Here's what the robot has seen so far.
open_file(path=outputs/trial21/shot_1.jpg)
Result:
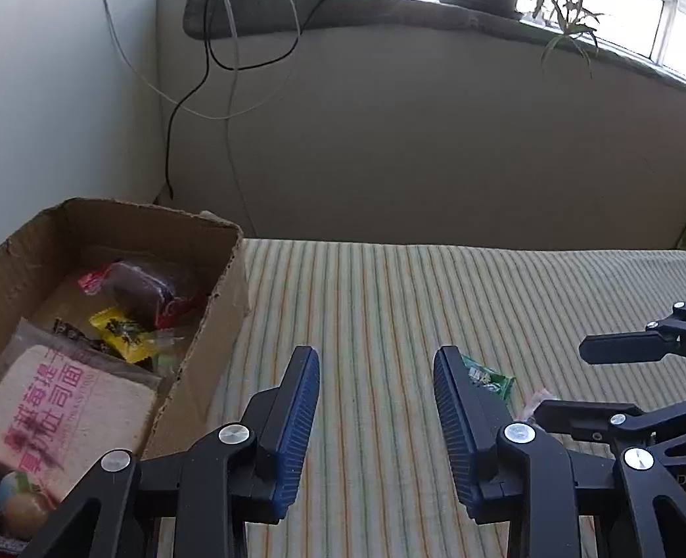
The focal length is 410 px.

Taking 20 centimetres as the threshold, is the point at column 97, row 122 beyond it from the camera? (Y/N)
Y
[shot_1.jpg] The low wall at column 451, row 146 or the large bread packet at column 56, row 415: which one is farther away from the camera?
The low wall
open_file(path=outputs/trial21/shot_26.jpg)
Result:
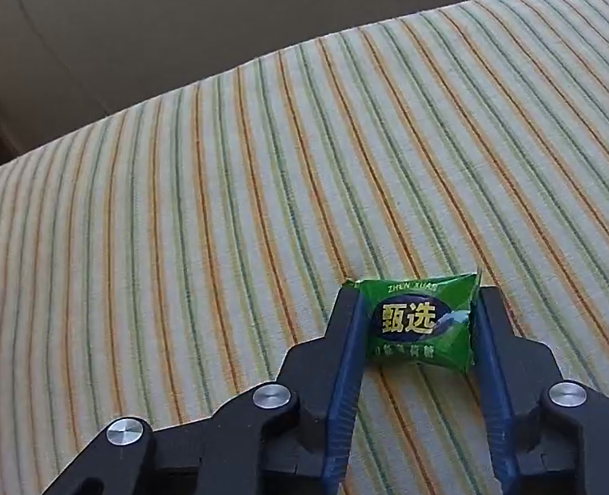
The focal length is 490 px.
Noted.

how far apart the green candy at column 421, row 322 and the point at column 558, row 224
About 5.3 centimetres
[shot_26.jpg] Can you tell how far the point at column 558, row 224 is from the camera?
About 13.0 centimetres
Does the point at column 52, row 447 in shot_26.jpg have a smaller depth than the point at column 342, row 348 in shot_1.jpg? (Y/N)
Y
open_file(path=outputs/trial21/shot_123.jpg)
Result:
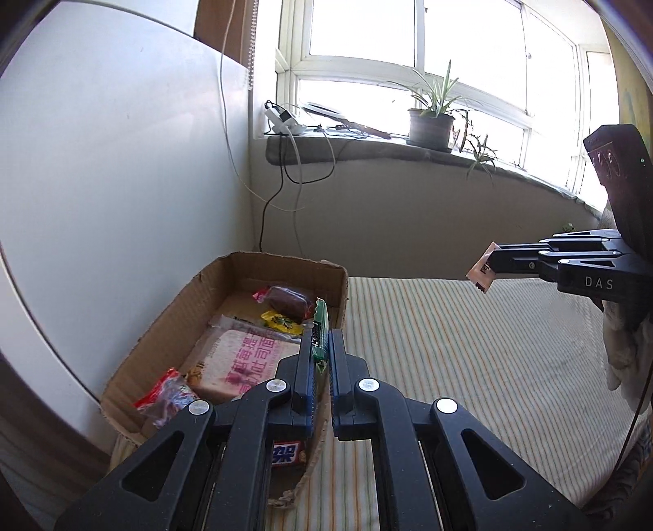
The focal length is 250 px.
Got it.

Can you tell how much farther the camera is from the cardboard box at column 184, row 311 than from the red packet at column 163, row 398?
About 9.7 centimetres
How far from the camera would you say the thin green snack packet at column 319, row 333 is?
About 12.0 centimetres
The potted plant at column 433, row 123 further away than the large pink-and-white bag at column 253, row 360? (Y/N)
Y
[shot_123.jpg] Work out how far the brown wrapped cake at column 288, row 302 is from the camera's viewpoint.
About 28.3 centimetres
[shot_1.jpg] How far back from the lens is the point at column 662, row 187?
About 67.1 centimetres
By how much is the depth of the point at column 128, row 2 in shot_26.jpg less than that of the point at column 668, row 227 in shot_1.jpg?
29.9 centimetres
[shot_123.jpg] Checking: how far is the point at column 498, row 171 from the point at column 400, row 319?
About 64.4 centimetres
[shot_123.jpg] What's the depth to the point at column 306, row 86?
About 108.6 centimetres
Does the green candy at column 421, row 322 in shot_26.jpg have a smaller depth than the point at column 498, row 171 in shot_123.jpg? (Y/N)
Y
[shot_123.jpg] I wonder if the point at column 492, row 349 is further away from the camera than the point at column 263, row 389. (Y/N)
Y
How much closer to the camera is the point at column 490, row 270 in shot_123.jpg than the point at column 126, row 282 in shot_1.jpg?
5.0 centimetres
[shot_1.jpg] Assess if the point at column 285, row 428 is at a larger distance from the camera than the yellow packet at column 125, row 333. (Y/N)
N
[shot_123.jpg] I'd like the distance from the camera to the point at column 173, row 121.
About 24.1 centimetres
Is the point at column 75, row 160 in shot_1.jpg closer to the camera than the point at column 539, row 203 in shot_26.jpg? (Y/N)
N
